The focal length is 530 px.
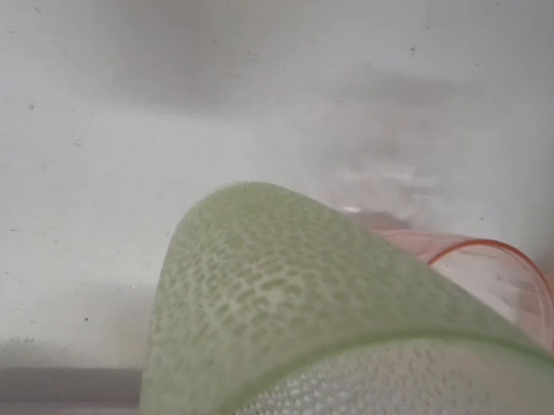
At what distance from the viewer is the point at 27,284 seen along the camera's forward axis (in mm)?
248

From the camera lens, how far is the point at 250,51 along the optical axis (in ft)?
0.914

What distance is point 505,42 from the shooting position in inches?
13.17

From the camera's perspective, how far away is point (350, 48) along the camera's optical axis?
30.0 centimetres

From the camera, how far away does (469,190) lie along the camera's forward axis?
337 millimetres

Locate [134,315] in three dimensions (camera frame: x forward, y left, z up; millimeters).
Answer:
(272, 75, -53)

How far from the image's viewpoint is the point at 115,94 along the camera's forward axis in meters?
0.254

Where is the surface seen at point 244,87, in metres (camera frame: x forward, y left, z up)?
(0.280, 0.019, 0.059)

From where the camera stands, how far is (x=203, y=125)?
0.274 m

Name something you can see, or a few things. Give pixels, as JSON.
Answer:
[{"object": "tall frosted green glass", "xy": [353, 413]}]

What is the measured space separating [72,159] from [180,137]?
0.185 ft

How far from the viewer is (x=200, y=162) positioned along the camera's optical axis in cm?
27.5
